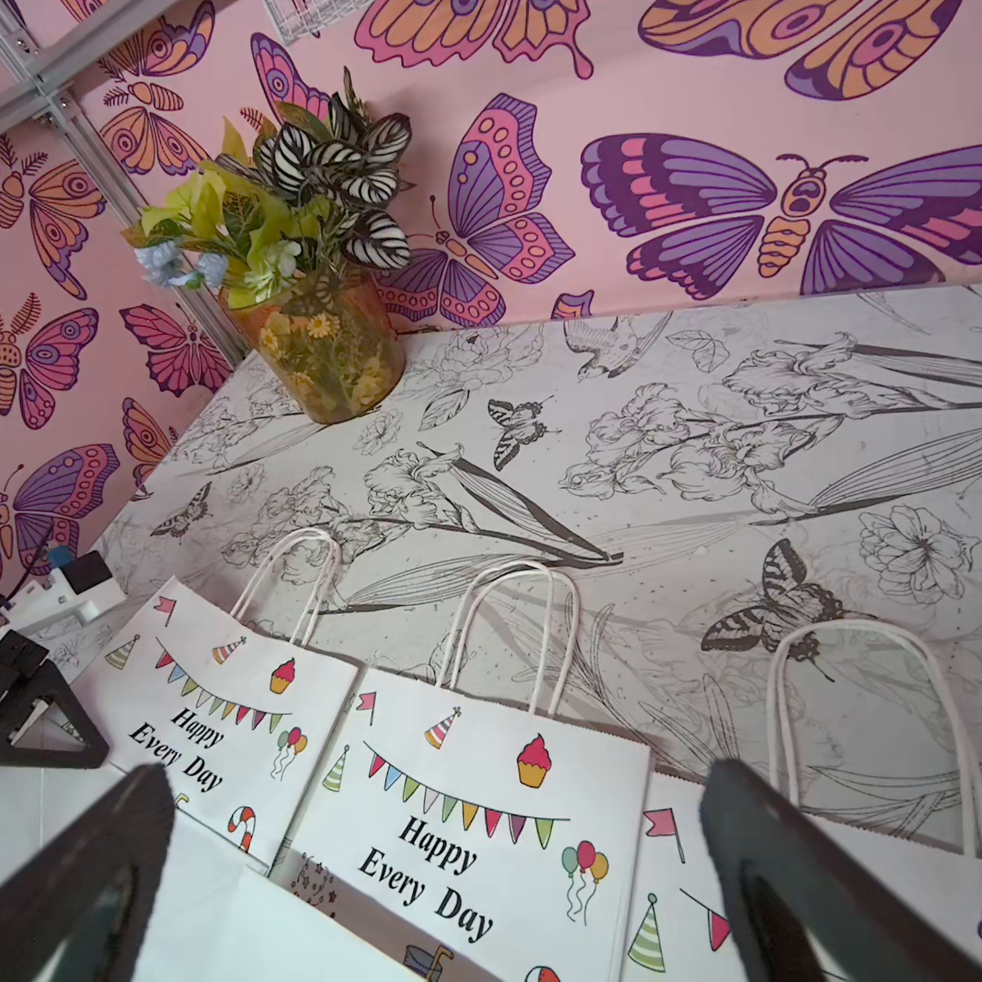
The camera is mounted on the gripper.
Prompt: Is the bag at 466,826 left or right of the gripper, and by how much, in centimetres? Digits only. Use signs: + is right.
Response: 1.8

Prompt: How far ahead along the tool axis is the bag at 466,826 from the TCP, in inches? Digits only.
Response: 5.7

